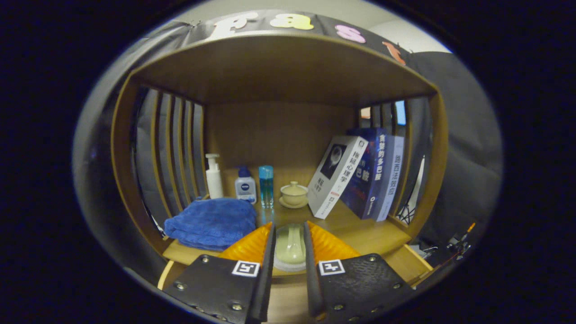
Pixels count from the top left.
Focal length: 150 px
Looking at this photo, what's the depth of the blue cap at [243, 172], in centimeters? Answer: 40.6 cm
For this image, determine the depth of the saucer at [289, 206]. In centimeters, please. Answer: 40.4 cm
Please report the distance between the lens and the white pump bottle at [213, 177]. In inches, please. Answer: 15.0 in
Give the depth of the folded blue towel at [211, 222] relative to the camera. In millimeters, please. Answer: 228 mm
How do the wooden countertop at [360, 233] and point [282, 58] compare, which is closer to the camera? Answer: point [282, 58]
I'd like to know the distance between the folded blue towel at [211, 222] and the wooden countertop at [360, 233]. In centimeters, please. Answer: 31.5 cm
